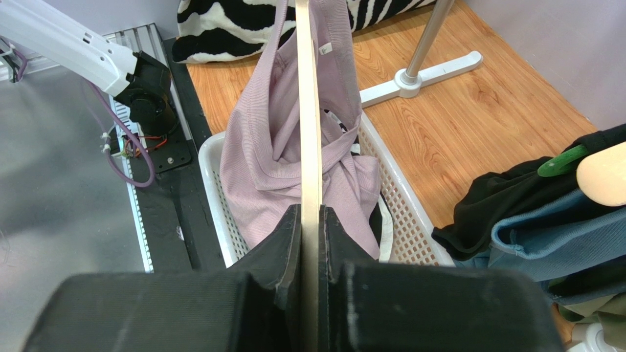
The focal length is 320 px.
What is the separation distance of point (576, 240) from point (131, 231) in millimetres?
578

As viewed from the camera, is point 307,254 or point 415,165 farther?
point 415,165

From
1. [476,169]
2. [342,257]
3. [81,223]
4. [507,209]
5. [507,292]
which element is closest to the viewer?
[507,292]

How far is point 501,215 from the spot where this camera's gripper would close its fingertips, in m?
0.23

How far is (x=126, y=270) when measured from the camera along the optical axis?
0.49 m

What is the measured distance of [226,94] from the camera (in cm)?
65.3

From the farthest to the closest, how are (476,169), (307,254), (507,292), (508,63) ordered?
(508,63) > (476,169) > (307,254) > (507,292)

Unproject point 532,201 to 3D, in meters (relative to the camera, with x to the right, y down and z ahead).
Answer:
(0.178, 0.021, 0.249)

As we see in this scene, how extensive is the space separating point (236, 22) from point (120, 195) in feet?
1.28

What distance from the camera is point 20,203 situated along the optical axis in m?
0.54

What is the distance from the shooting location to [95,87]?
25.65 inches

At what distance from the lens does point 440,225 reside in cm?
53.2

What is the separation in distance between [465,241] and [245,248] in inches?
11.39

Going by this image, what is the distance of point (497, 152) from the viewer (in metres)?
0.60

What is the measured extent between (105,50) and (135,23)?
361 mm

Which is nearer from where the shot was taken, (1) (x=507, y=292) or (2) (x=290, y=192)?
(1) (x=507, y=292)

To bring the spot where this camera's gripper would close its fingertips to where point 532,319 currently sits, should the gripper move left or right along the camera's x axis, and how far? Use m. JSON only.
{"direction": "right", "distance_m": 0.023}

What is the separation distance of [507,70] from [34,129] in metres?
0.99

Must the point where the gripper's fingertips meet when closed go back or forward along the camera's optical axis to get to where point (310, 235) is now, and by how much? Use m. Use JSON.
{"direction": "back", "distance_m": 0.044}

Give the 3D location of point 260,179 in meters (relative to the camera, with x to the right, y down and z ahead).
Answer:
(-0.061, 0.005, 0.399)

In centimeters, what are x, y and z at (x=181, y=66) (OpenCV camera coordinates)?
(-28.2, -24.0, 69.3)

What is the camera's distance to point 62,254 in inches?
19.52

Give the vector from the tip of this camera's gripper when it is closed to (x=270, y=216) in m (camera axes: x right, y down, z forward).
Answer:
(-0.051, 0.039, 0.279)

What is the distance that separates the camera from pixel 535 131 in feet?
2.04

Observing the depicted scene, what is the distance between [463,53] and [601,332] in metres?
0.58

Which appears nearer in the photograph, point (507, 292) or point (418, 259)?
point (507, 292)

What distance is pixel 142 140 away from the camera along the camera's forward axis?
1.923 ft
